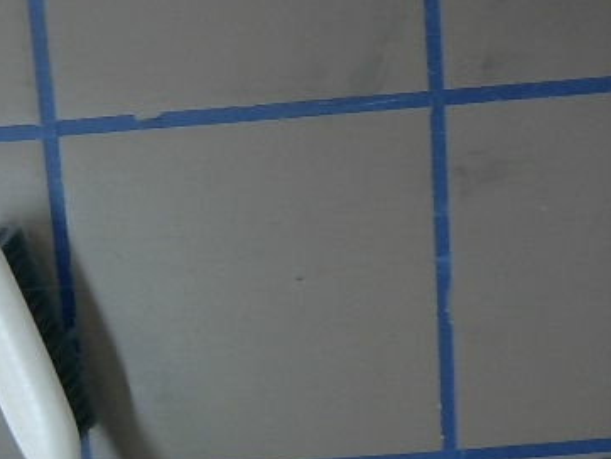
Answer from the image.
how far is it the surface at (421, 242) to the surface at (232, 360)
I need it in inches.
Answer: around 5.7 inches
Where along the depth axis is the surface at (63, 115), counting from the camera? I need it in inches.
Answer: around 19.1 inches
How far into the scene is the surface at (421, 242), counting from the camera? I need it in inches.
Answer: around 19.8 inches
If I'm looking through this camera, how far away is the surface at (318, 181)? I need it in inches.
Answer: around 19.5 inches
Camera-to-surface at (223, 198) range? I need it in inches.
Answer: around 19.6 inches
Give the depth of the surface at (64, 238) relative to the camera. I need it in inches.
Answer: around 19.7 inches
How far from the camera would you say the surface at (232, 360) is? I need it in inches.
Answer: around 20.4 inches
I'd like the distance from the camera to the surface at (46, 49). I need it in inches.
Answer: around 18.8 inches
